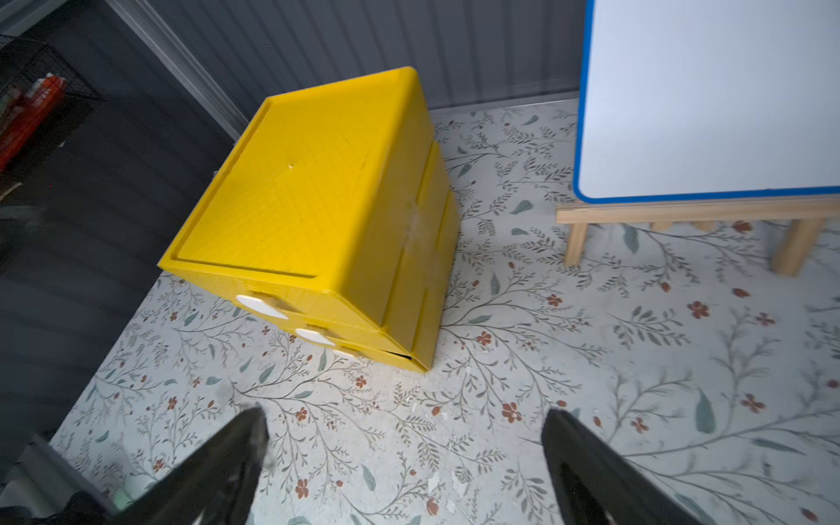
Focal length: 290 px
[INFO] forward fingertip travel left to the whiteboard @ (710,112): 0.185 m
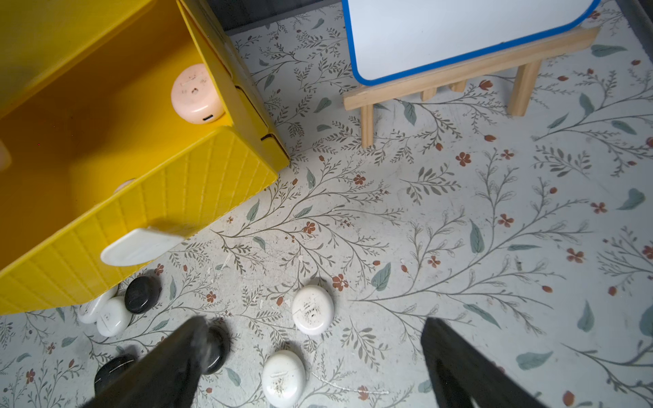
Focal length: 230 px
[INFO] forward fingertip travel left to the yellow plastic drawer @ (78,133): 0.172 m
